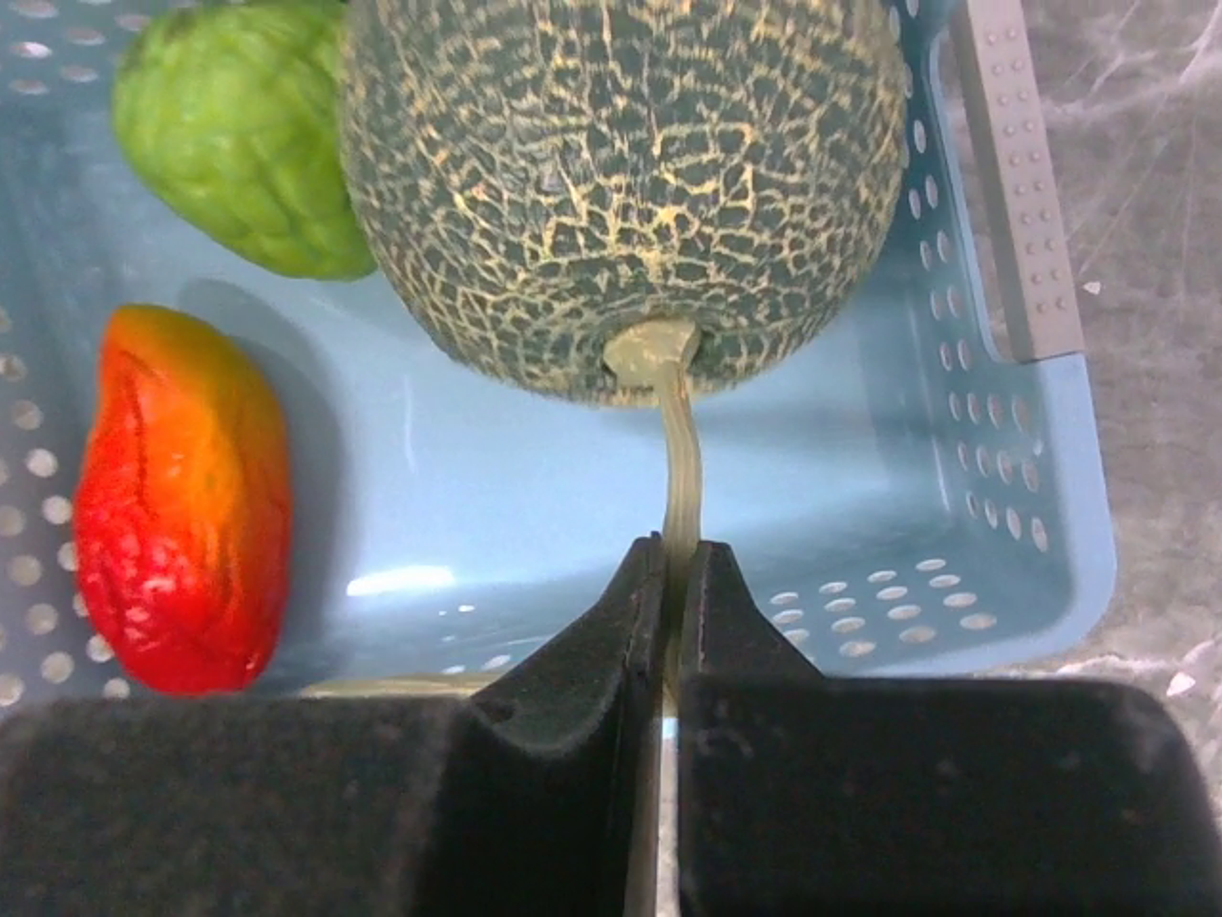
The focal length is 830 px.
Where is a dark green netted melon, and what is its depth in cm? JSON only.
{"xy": [625, 161], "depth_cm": 12.9}
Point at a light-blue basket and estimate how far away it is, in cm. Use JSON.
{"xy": [905, 488], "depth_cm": 26.3}
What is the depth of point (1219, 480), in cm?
26.6
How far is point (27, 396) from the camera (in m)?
0.24
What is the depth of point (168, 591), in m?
0.23
